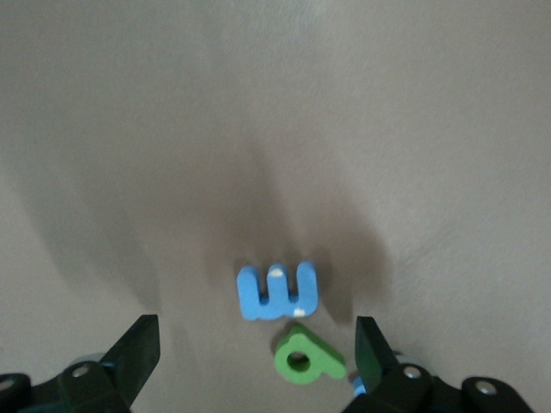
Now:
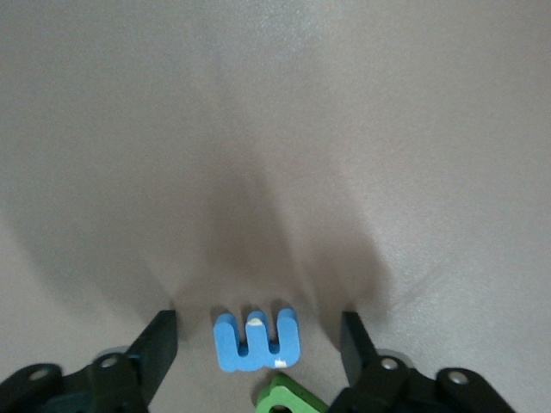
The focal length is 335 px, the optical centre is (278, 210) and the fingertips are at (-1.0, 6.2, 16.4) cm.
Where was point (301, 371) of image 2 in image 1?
[318, 321]
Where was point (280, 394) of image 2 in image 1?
[298, 341]
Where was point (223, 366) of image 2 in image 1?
[245, 315]
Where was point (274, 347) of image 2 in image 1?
[293, 297]
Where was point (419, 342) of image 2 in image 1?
[429, 296]
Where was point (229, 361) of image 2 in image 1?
[251, 310]
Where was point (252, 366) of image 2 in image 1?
[273, 315]
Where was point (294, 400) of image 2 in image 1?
[311, 347]
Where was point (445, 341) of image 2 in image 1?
[454, 295]
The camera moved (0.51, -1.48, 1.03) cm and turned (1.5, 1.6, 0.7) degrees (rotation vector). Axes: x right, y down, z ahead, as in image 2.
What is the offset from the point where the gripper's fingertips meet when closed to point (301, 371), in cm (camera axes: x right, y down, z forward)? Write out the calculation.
Same point in image 1: (318, 321)
Lens distortion: small
Without the rotation = (318, 321) rotated by (-1.5, -1.6, -0.7) degrees = (310, 330)
Shift in y = 330 - 371 = -41 px
Pixels from centre = 330 - 210 = 120 px
Depth = (focal length * move down - pixels from centre * move ahead) / shift = (335 * (-1.48) - 120 * 1.03) / (-41) = (-495.8 - 123.6) / (-41) = -619.4 / (-41) = 15.1 cm
Right of the camera = (x - centre x) * depth / focal length = (301 - 278) * 15.1 / 335 = 1.0 cm
Down from the camera = (y - centre y) * depth / focal length = (371 - 210) * 15.1 / 335 = 7.3 cm
From the fingertips = (right, down, depth) - fingertips = (1.0, 7.3, 15.1) - (-1.0, 6.2, 16.4) = (2.0, 1.1, -1.3) cm
Between the fingers? maybe
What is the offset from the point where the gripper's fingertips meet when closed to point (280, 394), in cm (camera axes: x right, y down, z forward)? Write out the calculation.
Same point in image 1: (298, 341)
Lens distortion: small
Without the rotation = (298, 341) rotated by (-1.5, -1.6, -0.7) degrees = (290, 351)
Shift in y = 351 - 394 = -43 px
Pixels from centre = 351 - 210 = 141 px
Depth = (focal length * move down - pixels from centre * move ahead) / shift = (335 * (-1.48) - 141 * 1.03) / (-43) = (-495.8 - 145.23) / (-43) = -641.03 / (-43) = 14.9 cm
Right of the camera = (x - centre x) * depth / focal length = (280 - 278) * 14.9 / 335 = 0.1 cm
Down from the camera = (y - centre y) * depth / focal length = (394 - 210) * 14.9 / 335 = 8.2 cm
From the fingertips = (right, down, depth) - fingertips = (0.1, 8.2, 14.9) - (-1.0, 6.2, 16.4) = (1.1, 2.0, -1.5) cm
Between the fingers? no
